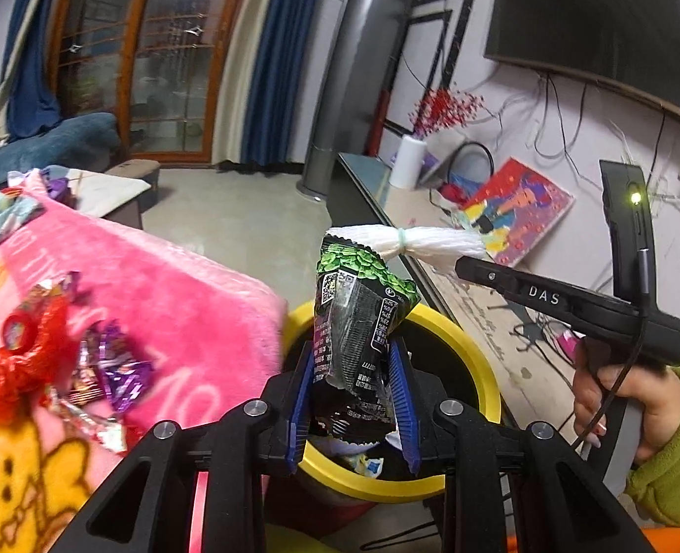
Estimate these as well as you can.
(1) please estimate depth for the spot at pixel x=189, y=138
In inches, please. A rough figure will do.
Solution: 80 inches
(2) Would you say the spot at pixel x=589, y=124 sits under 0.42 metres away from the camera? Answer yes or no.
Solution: No
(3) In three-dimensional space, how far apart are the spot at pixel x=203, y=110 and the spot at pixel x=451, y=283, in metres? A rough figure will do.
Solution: 2.25 metres
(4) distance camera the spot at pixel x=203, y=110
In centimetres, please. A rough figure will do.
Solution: 193 centimetres
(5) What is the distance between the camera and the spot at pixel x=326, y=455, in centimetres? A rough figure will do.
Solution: 42 centimetres
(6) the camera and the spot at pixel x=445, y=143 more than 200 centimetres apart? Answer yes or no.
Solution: No
